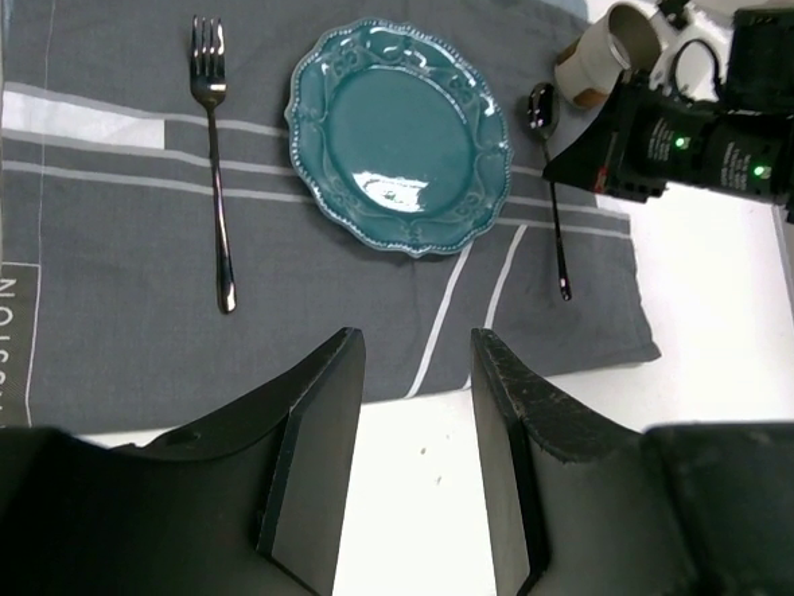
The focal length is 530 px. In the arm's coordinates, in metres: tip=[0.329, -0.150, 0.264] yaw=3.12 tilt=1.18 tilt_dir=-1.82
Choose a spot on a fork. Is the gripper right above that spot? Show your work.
Fork: pixel (207, 34)
Spot straight below the gripper: (260, 378)
Offset right in the picture ≈ -0.056 m
Offset up in the picture ≈ 0.247 m
Picture right, in the arm's axes = (cos(yaw), sin(yaw)) = (cos(3.12), sin(3.12)) = (-1.000, 0.022)
Picture up, in the arm's axes = (-sin(yaw), cos(yaw)) = (-0.022, -1.000)
Move = offset right × picture right + offset up × picture up = -0.056 × (-1.000, 0.022) + 0.247 × (-0.022, -1.000) = (0.051, -0.248) m
Goal = tip + move = (0.329, -0.150) + (0.051, -0.248) = (0.380, -0.398) m
Length of the move = √(0.051² + (-0.248)²) = 0.253 m
Lined up (within 0.02 m)? 0.253 ≥ 0.02, so no
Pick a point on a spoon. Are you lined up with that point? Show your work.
Spoon: pixel (543, 105)
Spot straight below the gripper: (260, 378)
Offset right in the picture ≈ 0.246 m
Offset up in the picture ≈ 0.265 m
Picture right, in the arm's axes = (cos(yaw), sin(yaw)) = (cos(3.12), sin(3.12)) = (-1.000, 0.022)
Picture up, in the arm's axes = (-sin(yaw), cos(yaw)) = (-0.022, -1.000)
Move = offset right × picture right + offset up × picture up = 0.246 × (-1.000, 0.022) + 0.265 × (-0.022, -1.000) = (-0.252, -0.260) m
Goal = tip + move = (0.329, -0.150) + (-0.252, -0.260) = (0.077, -0.410) m
Length of the move = √((-0.252)² + (-0.260)²) = 0.362 m
Lined up (within 0.02 m)? 0.362 ≥ 0.02, so no
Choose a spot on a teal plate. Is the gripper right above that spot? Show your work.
Teal plate: pixel (401, 148)
Spot straight below the gripper: (260, 378)
Offset right in the picture ≈ 0.102 m
Offset up in the picture ≈ 0.192 m
Picture right, in the arm's axes = (cos(yaw), sin(yaw)) = (cos(3.12), sin(3.12)) = (-1.000, 0.022)
Picture up, in the arm's axes = (-sin(yaw), cos(yaw)) = (-0.022, -1.000)
Move = offset right × picture right + offset up × picture up = 0.102 × (-1.000, 0.022) + 0.192 × (-0.022, -1.000) = (-0.106, -0.190) m
Goal = tip + move = (0.329, -0.150) + (-0.106, -0.190) = (0.223, -0.340) m
Length of the move = √((-0.106)² + (-0.190)²) = 0.218 m
Lined up (within 0.02 m)? 0.218 ≥ 0.02, so no
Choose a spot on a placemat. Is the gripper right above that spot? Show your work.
Placemat: pixel (121, 343)
Spot straight below the gripper: (260, 378)
Offset right in the picture ≈ -0.087 m
Offset up in the picture ≈ 0.020 m
Picture right, in the arm's axes = (cos(yaw), sin(yaw)) = (cos(3.12), sin(3.12)) = (-1.000, 0.022)
Picture up, in the arm's axes = (-sin(yaw), cos(yaw)) = (-0.022, -1.000)
Move = offset right × picture right + offset up × picture up = -0.087 × (-1.000, 0.022) + 0.020 × (-0.022, -1.000) = (0.087, -0.022) m
Goal = tip + move = (0.329, -0.150) + (0.087, -0.022) = (0.416, -0.172) m
Length of the move = √(0.087² + (-0.022)²) = 0.090 m
Lined up (within 0.02 m)? 0.090 ≥ 0.02, so no
